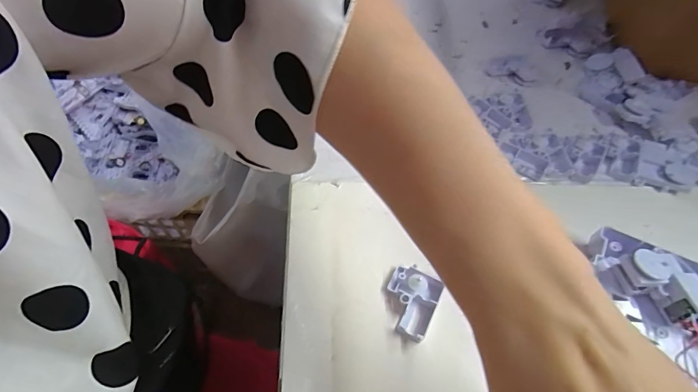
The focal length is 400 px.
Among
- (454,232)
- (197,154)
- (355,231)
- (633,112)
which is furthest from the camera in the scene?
(197,154)

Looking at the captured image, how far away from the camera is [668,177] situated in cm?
35.8

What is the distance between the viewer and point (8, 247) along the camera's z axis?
170mm

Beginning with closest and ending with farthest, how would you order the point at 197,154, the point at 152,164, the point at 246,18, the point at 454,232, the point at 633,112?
the point at 454,232, the point at 246,18, the point at 633,112, the point at 197,154, the point at 152,164

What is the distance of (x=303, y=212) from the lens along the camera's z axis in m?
0.32

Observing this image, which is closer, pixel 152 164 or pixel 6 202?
pixel 6 202

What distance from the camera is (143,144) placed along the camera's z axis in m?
0.97

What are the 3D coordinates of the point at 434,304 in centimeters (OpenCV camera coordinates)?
(5.8, 7.5, 27.7)

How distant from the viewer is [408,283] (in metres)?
0.28

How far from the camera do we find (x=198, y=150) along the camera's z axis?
0.73m

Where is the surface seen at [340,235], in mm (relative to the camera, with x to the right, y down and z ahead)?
(-7, 31, 309)

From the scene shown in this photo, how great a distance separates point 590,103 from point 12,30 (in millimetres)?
468

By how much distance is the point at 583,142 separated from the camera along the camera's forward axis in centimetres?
37.4

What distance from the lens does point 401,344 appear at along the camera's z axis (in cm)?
26.6

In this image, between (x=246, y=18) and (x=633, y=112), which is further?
(x=633, y=112)

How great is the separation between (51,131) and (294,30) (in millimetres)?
136

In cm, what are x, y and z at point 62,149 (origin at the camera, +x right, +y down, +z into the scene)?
(-15.7, -2.5, 20.6)

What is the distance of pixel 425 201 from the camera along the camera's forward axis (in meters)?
0.17

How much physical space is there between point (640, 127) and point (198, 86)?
1.294 ft

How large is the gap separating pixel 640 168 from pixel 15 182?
17.72 inches

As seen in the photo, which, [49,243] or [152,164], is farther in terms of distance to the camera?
[152,164]

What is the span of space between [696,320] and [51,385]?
1.277 feet

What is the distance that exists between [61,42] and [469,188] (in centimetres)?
20.1
